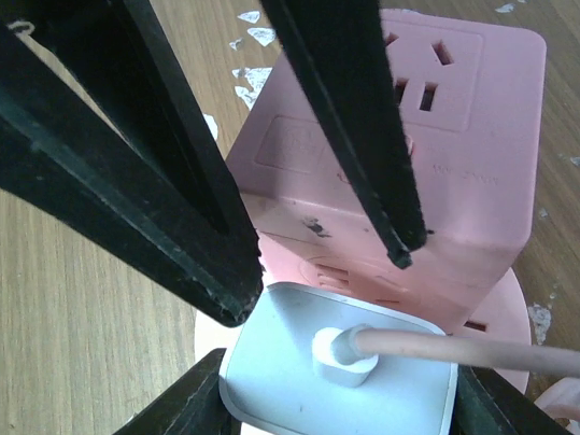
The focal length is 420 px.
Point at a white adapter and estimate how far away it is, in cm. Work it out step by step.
Position in the image: (385, 423)
Opposite edges: (235, 343), (452, 410)
Span in the image = √((452 - 235)² + (410 - 343)²) = 227 px
True span ≈ 4.1 cm
Distance = focal length · true span / span in the image = 420 · 4.1 / 227 = 7.6 cm
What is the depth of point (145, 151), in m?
0.078
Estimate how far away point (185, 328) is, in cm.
16.6
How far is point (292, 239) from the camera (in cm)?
9.4
